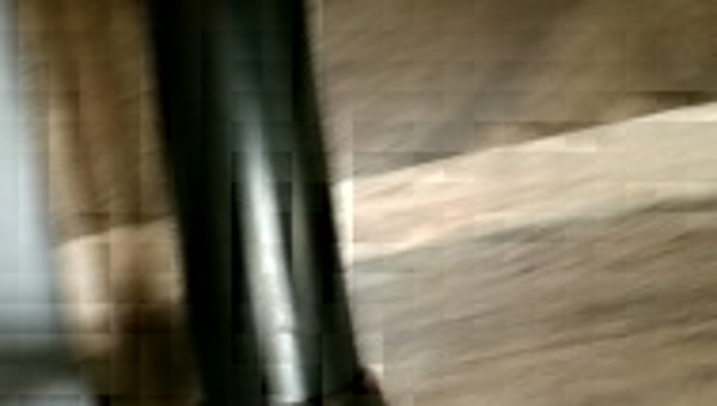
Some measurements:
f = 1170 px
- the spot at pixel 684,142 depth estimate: 22.4 centimetres
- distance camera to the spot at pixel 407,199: 21.5 centimetres
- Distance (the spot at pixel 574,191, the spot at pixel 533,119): 1.5 centimetres
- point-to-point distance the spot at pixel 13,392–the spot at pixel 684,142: 13.0 centimetres
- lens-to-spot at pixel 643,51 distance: 22.1 centimetres
